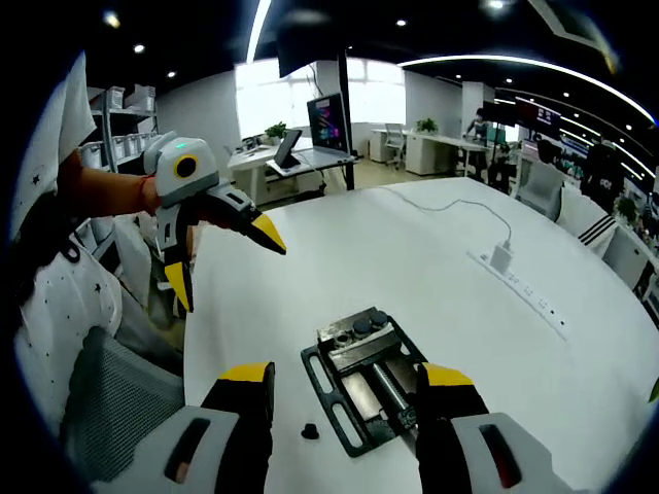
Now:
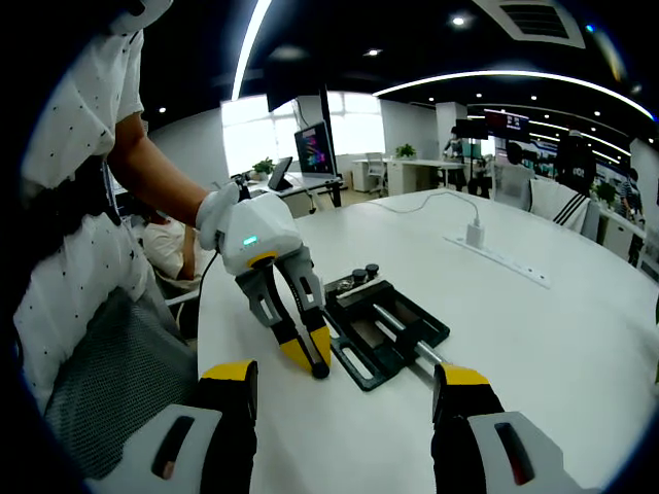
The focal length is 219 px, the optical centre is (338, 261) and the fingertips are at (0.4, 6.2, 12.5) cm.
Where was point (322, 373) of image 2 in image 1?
[311, 435]
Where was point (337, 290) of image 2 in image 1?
[333, 342]
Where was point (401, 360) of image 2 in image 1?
[390, 434]
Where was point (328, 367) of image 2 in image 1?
[318, 430]
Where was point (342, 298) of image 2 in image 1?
[338, 355]
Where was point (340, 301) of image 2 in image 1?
[335, 358]
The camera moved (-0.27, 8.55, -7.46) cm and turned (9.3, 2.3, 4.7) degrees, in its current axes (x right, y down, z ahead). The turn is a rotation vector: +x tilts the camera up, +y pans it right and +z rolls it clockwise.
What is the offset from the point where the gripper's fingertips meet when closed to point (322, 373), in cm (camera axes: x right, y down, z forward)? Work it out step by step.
In image 1: (311, 435)
Lens distortion: too large to triangulate
Estimated depth ≈ 21.3 cm
Right of the camera ≈ -1.7 cm
Down from the camera ≈ 11.9 cm
Offset = (right, down, depth) − fingertips = (-1.7, 11.9, 21.3) − (0.4, 6.2, 12.5) = (-2.1, 5.7, 8.8) cm
Would closing now pinch that exact spot? no
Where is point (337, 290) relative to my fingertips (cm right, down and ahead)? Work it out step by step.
In image 1: (333, 342)
Lens distortion: small
Corrected for the turn = (333, 342) rotated by (-9.3, -2.3, -4.7) degrees = (332, 386)
Shift in y = 386 − 290 = 96 px
Pixels from centre = 386 − 261 = 125 px
Depth = (focal length × move down − pixels from centre × move ahead) ÷ shift = (219 × 8.55 − 125 × (-7.46)) ÷ 96 = (1872.45 − (-932.5)) ÷ 96 = 2804.95 ÷ 96 = 29.2 cm
Right of the camera = (x − centre x) × depth ÷ focal length = (337 − 338) × 29.2 ÷ 219 = -0.1 cm
Down from the camera = (y − centre y) × depth ÷ focal length = (290 − 261) × 29.2 ÷ 219 = 3.9 cm
Offset = (right, down, depth) − fingertips = (-0.1, 3.9, 29.2) − (0.4, 6.2, 12.5) = (-0.5, -2.3, 16.7) cm
Would closing now pinch that exact spot? no
